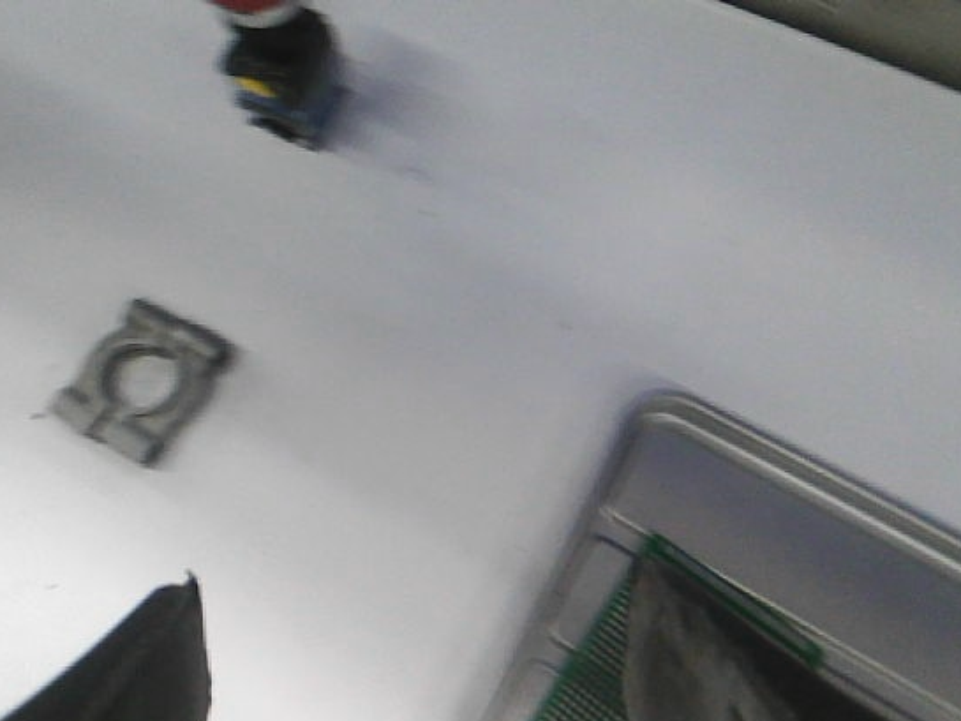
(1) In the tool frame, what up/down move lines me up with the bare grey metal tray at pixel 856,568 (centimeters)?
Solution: Down by 7.5 cm
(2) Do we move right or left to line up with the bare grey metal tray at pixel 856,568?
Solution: Right
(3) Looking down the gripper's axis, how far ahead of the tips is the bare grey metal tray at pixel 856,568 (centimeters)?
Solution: ~14.4 cm
